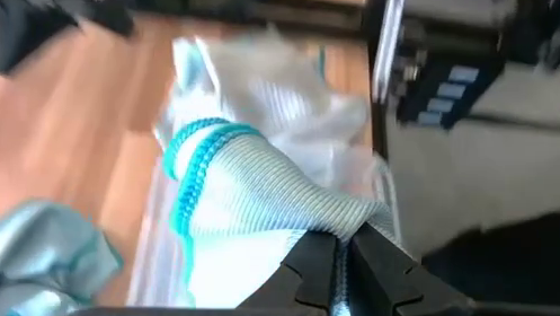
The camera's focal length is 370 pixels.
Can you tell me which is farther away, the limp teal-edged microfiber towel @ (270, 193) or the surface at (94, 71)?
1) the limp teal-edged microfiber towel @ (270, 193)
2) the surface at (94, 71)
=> 2) the surface at (94, 71)
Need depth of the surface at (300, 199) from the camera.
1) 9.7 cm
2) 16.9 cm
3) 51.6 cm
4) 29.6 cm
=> 1) 9.7 cm
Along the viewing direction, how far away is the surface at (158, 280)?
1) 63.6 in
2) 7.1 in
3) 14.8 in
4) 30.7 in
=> 3) 14.8 in
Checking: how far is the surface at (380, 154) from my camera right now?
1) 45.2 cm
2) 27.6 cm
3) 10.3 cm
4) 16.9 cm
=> 1) 45.2 cm
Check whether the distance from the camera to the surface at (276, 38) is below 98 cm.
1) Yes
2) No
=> 1) Yes
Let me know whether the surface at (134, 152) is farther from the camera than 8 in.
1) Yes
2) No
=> 1) Yes
